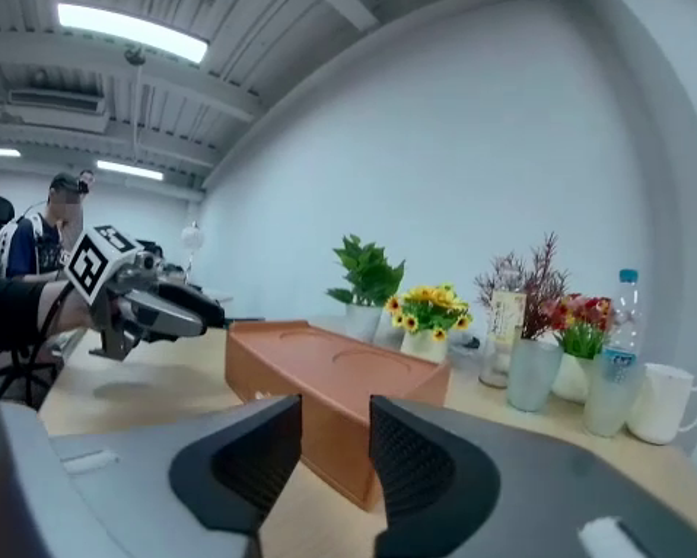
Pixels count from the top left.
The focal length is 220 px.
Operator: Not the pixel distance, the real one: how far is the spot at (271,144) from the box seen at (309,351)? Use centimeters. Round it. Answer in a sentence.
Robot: In the real scene, the spot at (271,144) and the box seen at (309,351) are separated by 255 centimetres, point to point.
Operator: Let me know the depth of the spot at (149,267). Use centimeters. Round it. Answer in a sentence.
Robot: The distance from the camera to the spot at (149,267) is 23 centimetres.
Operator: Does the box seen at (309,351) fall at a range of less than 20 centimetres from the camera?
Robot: no
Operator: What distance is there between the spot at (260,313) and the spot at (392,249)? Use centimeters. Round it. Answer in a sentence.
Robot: The spot at (260,313) and the spot at (392,249) sit about 146 centimetres from each other.
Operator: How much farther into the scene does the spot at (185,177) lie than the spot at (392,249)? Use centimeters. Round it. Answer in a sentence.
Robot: The depth gap between the spot at (392,249) and the farther spot at (185,177) is 325 centimetres.
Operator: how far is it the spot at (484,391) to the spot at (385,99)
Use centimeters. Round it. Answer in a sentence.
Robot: The straight-line distance between the spot at (484,391) and the spot at (385,99) is 154 centimetres.
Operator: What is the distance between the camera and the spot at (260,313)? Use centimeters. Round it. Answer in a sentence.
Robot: From the look of it, the spot at (260,313) is 197 centimetres from the camera.
